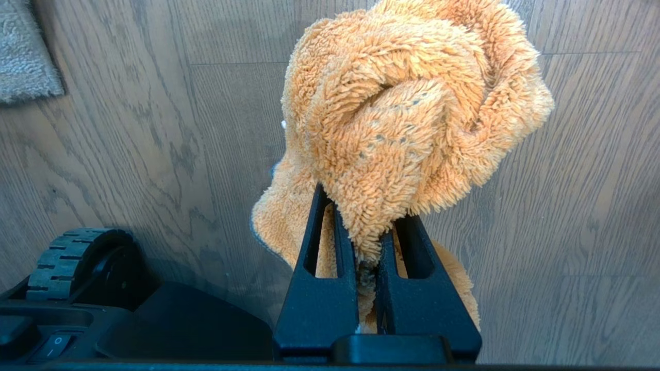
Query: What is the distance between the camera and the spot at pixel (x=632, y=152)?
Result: 409 mm.
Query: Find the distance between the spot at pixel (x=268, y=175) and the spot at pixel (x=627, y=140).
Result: 458 mm.
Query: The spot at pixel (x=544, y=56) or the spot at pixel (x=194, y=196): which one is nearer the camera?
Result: The spot at pixel (x=544, y=56).
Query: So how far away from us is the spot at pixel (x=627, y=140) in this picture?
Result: 406 mm.
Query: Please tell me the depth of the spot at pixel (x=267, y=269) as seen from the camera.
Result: 510 mm.
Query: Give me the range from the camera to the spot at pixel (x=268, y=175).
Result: 443 mm.
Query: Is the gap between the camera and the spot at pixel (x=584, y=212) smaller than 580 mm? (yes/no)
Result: Yes.
